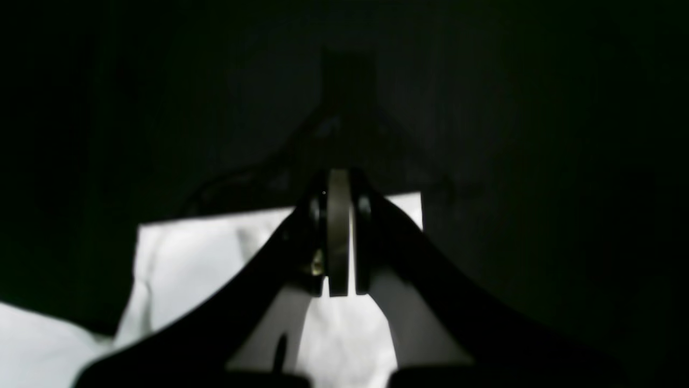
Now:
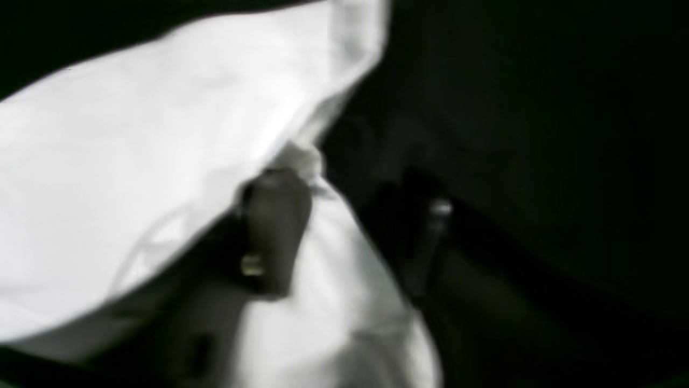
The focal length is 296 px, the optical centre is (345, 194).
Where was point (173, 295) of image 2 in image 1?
on the gripper
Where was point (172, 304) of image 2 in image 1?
on the gripper
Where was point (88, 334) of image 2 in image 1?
on the gripper
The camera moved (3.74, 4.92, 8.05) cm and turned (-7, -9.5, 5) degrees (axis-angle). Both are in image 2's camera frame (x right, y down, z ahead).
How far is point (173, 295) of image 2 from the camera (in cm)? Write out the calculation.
Match in image 1: it moves with the camera, so can't triangulate
Depth ≈ 5.8 cm
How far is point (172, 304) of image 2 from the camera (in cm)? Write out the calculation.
Match in image 1: it moves with the camera, so can't triangulate
Depth ≈ 5.6 cm
